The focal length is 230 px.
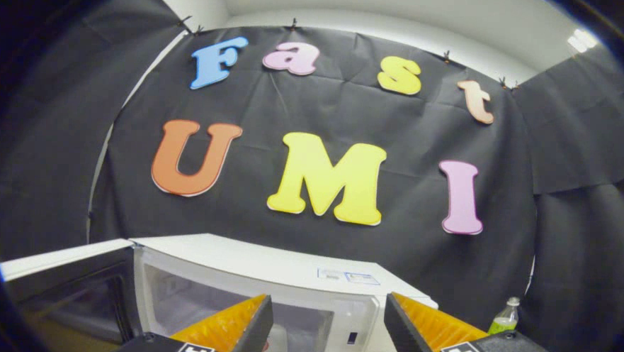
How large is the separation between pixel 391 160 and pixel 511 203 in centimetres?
56.3

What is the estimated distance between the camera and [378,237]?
0.646 m

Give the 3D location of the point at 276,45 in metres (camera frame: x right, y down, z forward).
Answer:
(-0.168, -0.702, 0.892)

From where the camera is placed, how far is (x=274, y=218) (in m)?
0.664

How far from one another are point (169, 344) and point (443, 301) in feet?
2.700

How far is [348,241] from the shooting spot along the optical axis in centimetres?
64.4

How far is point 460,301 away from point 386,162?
0.633 m

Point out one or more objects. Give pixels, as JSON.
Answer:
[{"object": "white boxy microwave oven", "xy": [271, 266]}, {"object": "green bottle", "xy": [505, 317]}]

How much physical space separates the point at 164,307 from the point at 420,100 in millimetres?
1094

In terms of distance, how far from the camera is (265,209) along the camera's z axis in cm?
67.2

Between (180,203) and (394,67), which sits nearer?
(180,203)

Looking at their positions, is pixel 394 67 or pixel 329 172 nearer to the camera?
pixel 329 172

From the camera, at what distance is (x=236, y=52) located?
86.4 centimetres

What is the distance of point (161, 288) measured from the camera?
0.288 metres

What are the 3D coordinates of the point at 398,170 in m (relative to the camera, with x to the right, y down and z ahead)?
(0.287, -0.027, 0.722)

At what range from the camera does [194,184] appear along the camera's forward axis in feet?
2.256

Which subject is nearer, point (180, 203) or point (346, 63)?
point (180, 203)

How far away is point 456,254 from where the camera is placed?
0.616m
